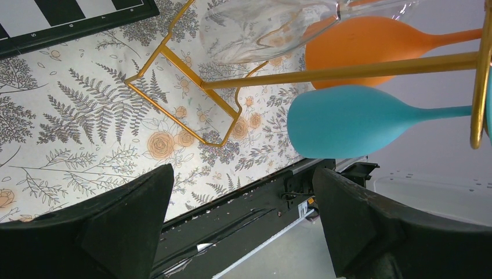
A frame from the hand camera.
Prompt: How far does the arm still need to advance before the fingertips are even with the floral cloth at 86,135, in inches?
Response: 5 inches

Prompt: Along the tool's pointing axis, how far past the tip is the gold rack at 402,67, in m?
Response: 0.08 meters

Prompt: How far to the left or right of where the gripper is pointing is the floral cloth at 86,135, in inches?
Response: Left 8 inches

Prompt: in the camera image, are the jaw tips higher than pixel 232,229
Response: Yes

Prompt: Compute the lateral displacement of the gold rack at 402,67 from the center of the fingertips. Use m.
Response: Right 0.12 meters

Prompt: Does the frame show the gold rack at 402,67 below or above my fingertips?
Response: Above

